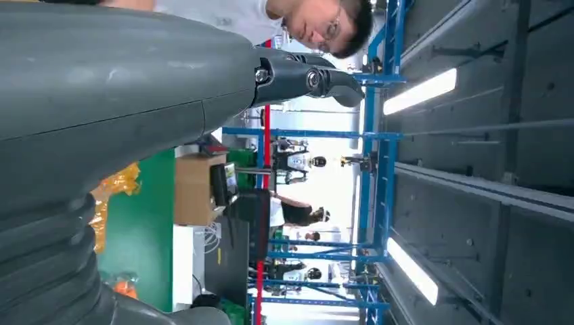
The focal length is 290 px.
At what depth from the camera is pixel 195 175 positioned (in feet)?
2.85
